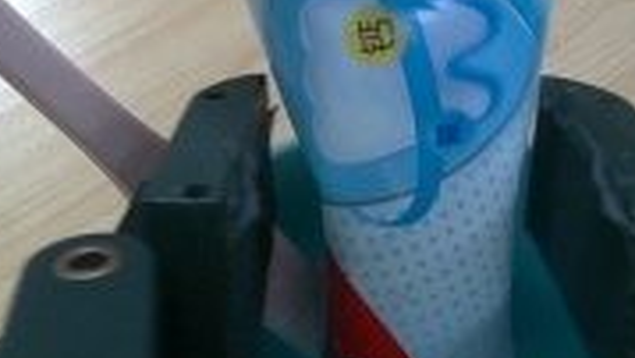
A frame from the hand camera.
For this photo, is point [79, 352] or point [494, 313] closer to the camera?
point [79, 352]

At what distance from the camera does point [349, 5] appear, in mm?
roughly 72mm

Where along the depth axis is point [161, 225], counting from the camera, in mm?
roughly 76mm

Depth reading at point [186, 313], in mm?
roughly 76mm

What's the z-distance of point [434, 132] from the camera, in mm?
roughly 75mm

